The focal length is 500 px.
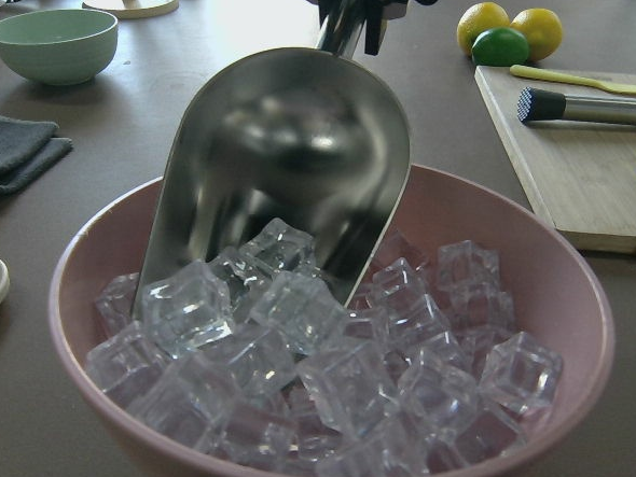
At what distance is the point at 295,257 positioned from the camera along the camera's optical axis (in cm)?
21.7

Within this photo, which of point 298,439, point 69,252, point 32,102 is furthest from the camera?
point 32,102

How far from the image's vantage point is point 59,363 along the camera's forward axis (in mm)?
273

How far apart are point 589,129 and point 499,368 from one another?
369mm

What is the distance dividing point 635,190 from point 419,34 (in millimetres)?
448

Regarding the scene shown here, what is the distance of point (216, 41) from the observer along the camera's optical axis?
69.5 centimetres

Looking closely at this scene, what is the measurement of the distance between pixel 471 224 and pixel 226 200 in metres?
0.122

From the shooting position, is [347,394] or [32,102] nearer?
[347,394]

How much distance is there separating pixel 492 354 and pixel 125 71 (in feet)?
1.817

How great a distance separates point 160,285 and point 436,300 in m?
0.129

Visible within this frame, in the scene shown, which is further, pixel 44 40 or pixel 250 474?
pixel 44 40

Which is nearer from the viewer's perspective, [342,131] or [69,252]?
[69,252]

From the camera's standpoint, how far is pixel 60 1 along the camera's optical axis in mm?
833

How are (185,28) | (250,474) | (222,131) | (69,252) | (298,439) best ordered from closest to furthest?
(250,474) < (298,439) < (69,252) < (222,131) < (185,28)

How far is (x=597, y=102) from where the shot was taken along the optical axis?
46.6 cm

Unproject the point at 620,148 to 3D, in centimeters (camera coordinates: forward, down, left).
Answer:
(44.8, -8.2, -27.2)

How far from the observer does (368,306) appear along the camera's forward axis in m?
0.233

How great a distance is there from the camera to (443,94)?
1.877ft

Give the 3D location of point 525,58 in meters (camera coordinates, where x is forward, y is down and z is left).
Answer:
(0.608, -0.220, -0.253)

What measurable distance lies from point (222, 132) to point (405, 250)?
0.114 meters

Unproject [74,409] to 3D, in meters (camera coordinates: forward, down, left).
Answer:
(0.251, 0.085, 0.121)

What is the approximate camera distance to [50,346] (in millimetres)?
281

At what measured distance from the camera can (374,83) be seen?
21.7cm
